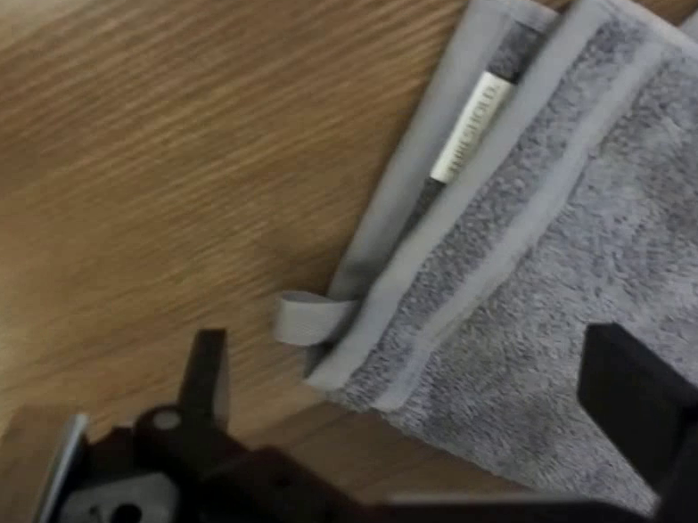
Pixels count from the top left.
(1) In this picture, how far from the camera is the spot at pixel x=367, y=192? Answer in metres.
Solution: The camera is separated from the spot at pixel x=367, y=192 by 0.252 metres.
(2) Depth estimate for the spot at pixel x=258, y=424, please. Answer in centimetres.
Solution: Looking through the camera, the spot at pixel x=258, y=424 is about 28.5 centimetres away.
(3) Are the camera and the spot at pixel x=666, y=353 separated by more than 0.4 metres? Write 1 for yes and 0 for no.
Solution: 0
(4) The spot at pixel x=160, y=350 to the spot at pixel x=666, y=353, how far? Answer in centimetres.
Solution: The distance from the spot at pixel x=160, y=350 to the spot at pixel x=666, y=353 is 20.4 centimetres.
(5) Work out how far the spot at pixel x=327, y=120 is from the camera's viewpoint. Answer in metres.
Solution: The spot at pixel x=327, y=120 appears at a camera distance of 0.241 metres.
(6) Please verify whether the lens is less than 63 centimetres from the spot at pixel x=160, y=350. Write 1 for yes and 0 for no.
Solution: 1
